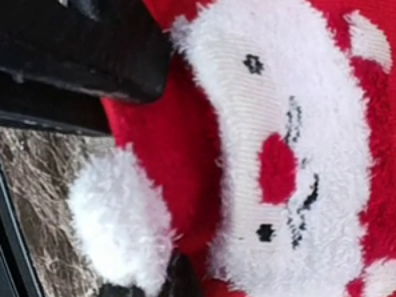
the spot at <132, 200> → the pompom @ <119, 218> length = 0.3 cm
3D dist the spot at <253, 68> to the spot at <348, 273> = 4.3 cm
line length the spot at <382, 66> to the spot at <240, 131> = 2.9 cm
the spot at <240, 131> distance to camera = 7.9 cm
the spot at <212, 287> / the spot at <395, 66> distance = 5.4 cm
